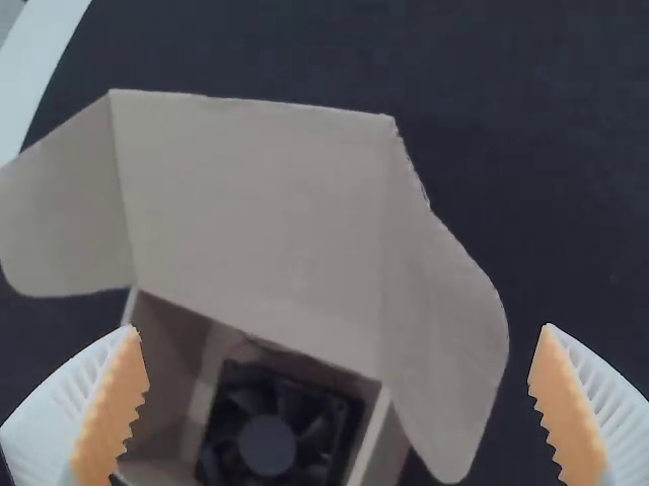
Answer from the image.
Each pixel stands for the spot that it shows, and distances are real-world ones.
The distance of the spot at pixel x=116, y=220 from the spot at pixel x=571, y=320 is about 28 centimetres.
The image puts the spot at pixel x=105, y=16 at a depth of 58 centimetres.
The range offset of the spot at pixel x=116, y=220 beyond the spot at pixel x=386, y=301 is 6 centimetres.
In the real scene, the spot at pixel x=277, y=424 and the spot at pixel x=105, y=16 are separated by 54 centimetres, point to point.
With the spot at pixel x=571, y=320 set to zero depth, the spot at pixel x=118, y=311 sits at 13 centimetres.
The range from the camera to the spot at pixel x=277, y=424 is 33 centimetres.
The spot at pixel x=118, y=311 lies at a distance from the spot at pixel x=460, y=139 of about 31 centimetres.
